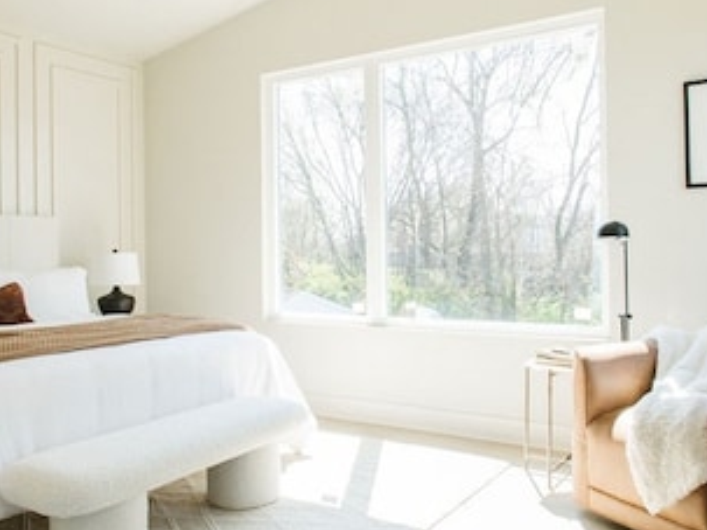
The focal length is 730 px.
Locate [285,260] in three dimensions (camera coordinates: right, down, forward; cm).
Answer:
(-48, -3, 509)

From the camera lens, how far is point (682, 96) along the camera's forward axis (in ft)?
11.6

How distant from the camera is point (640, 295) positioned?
3.66 m

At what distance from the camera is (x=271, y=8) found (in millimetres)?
4951

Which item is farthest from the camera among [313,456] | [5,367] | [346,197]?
[346,197]

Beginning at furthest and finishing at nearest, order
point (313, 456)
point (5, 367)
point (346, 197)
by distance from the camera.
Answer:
point (346, 197), point (313, 456), point (5, 367)

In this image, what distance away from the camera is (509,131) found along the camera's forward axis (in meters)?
4.21

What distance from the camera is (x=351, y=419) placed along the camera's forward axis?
467 cm

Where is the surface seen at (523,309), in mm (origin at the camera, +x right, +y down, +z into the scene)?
(962, 249, 4167)

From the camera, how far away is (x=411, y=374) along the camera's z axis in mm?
4441

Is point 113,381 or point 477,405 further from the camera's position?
point 477,405

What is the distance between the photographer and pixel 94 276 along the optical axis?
499cm

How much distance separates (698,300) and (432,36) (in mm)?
2082

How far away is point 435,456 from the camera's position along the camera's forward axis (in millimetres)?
3838

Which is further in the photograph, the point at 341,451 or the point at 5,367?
the point at 341,451

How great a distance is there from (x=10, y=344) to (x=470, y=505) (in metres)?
2.03

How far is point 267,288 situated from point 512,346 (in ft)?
5.89

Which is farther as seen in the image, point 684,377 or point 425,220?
point 425,220

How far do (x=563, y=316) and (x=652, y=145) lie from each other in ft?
3.31

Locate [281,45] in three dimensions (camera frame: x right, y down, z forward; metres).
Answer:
(-0.50, -1.50, 4.91)

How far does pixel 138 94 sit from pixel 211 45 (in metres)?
0.79

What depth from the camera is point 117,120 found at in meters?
5.47

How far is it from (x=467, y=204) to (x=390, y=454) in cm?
152
